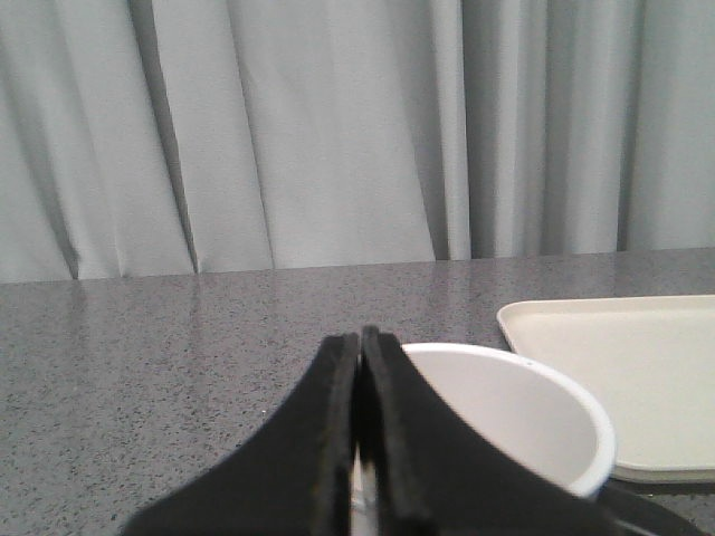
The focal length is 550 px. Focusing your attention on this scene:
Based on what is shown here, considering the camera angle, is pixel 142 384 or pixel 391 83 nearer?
pixel 142 384

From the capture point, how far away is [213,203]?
61.1 centimetres

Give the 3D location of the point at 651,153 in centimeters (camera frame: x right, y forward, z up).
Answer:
(34.8, 65.5, 10.6)

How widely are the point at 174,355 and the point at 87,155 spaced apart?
0.986 feet

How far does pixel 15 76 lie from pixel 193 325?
350 millimetres

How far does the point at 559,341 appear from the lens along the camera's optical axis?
0.408 meters

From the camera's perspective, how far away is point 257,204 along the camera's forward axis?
62.1cm

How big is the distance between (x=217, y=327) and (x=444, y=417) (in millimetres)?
418

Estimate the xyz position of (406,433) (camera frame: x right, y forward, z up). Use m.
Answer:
(0.007, 0.076, -0.026)

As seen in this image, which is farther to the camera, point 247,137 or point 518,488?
point 247,137

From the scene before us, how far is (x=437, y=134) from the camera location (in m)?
0.624

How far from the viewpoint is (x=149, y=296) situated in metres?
0.567

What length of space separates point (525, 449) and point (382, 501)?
0.396ft

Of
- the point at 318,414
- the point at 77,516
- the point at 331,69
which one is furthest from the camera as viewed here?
the point at 331,69

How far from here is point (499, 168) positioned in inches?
25.26

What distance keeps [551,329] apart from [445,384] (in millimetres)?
247

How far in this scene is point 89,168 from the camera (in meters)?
0.608

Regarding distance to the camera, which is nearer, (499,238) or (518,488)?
(518,488)

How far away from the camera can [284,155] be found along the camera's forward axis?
0.624 metres

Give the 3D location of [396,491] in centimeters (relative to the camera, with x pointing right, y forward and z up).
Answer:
(0.4, 6.5, -2.9)

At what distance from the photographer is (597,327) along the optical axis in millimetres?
426

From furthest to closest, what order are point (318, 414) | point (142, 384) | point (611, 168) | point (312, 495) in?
point (611, 168) → point (142, 384) → point (318, 414) → point (312, 495)

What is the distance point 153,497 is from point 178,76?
0.431 metres
